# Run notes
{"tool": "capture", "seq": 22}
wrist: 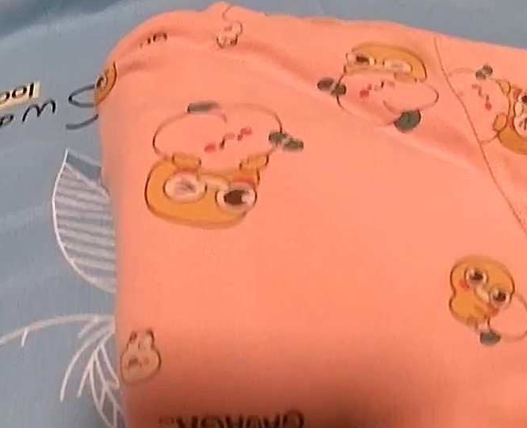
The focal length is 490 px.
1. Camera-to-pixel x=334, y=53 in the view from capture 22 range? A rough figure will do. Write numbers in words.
Twenty centimetres
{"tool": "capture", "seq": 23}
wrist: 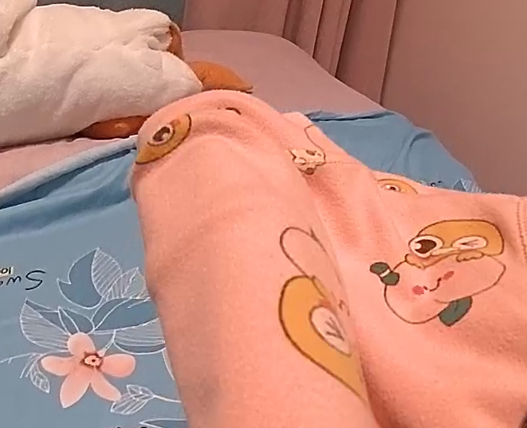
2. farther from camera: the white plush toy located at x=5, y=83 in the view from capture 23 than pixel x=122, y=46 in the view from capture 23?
Nope
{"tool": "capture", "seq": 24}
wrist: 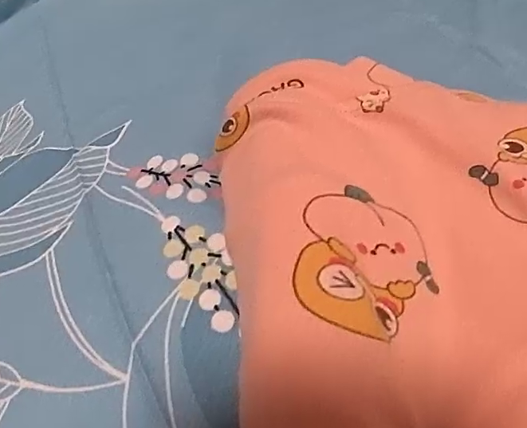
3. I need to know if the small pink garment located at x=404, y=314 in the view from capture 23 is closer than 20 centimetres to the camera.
Yep
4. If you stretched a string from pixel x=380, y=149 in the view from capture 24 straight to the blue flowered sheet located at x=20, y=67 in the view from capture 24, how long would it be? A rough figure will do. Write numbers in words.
Twenty-five centimetres
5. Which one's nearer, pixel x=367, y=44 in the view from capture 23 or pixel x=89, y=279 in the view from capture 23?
Pixel x=89, y=279 in the view from capture 23
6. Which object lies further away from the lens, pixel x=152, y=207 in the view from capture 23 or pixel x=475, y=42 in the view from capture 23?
Pixel x=475, y=42 in the view from capture 23
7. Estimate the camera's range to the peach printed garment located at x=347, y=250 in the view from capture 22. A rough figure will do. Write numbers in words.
Fourteen centimetres
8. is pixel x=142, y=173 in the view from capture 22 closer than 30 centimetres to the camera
Yep
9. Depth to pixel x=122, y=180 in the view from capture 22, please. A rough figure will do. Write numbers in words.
Fifteen centimetres
